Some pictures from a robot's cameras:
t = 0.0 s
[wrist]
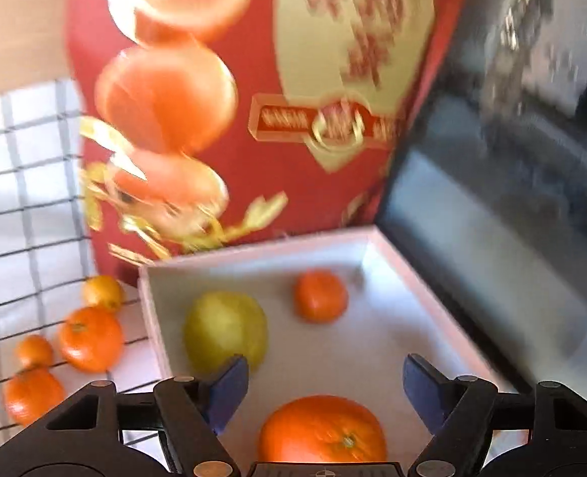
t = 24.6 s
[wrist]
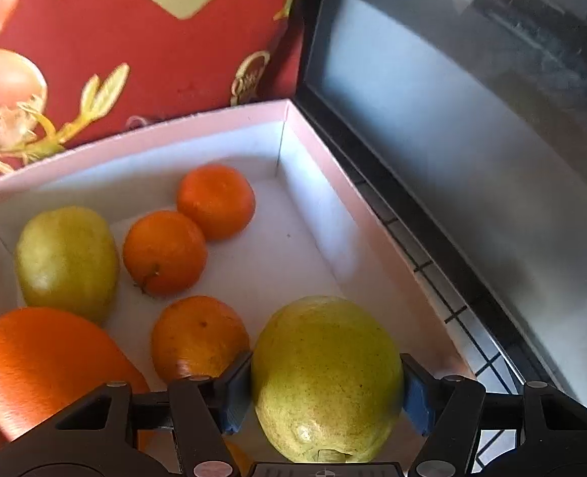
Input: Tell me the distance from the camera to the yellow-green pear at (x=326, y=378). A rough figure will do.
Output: 108 millimeters
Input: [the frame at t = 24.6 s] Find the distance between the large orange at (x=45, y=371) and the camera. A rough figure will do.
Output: 106 millimeters
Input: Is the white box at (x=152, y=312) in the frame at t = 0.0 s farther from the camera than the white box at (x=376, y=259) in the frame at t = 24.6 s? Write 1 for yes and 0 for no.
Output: 1
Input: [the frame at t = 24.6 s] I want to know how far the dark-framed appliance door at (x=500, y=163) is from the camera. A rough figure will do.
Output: 162 millimeters
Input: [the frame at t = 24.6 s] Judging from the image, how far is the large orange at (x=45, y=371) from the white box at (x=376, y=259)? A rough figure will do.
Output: 150 millimeters
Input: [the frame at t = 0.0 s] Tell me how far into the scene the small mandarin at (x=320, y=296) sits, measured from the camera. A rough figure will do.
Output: 299 millimeters
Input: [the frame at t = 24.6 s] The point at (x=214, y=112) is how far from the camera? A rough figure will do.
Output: 196 millimeters
